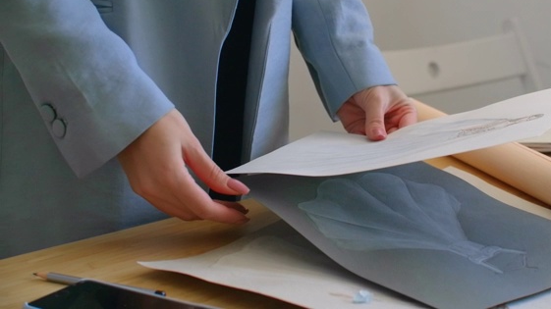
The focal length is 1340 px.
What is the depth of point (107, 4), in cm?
120.9
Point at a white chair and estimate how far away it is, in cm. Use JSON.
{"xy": [432, 77], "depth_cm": 211.7}
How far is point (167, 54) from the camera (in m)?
1.266
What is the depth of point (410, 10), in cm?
294.8
